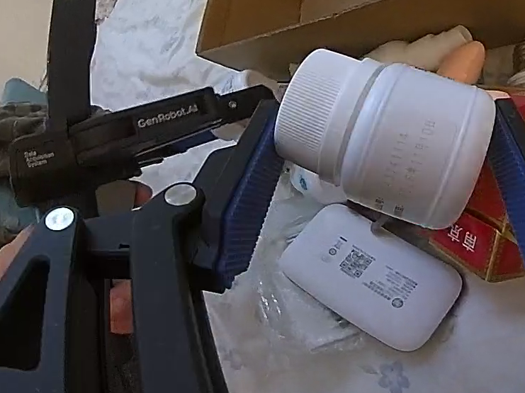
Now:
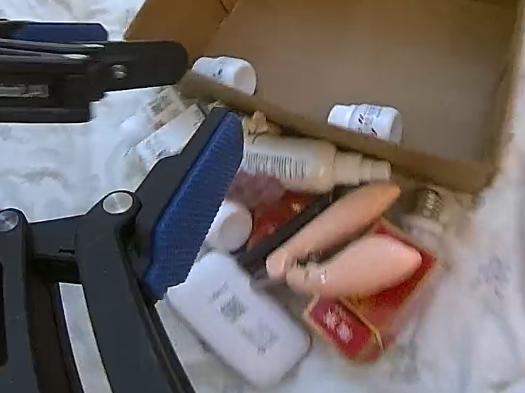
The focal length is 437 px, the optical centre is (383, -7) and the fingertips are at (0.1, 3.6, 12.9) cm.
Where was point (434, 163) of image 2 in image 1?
out of view
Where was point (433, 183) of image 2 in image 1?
out of view
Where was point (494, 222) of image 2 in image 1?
out of view
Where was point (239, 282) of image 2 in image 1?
[358, 229]
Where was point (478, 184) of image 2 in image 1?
out of view
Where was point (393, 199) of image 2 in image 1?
[479, 55]
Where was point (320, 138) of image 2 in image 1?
[384, 41]
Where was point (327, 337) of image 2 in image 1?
[458, 259]
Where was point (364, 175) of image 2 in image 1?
[441, 51]
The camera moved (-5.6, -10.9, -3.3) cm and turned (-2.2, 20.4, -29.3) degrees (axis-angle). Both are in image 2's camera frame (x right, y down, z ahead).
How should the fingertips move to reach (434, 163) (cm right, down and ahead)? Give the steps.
Match in image 1: out of view, so can't triangulate
Depth by eye ≈ 24.9 cm
Right of the camera ≈ 3.1 cm
Down from the camera ≈ 10.3 cm
Offset = (right, down, depth) − fingertips = (3.1, 10.3, 24.9) − (0.1, 3.6, 12.9) = (3.0, 6.7, 12.0) cm
Between the fingers? no
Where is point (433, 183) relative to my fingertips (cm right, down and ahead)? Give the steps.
Match in image 1: out of view, so can't triangulate
Depth by eye ≈ 29.7 cm
Right of the camera ≈ 3.6 cm
Down from the camera ≈ 13.9 cm
Offset = (right, down, depth) − fingertips = (3.6, 13.9, 29.7) − (0.1, 3.6, 12.9) = (3.5, 10.3, 16.8) cm
Between the fingers? no
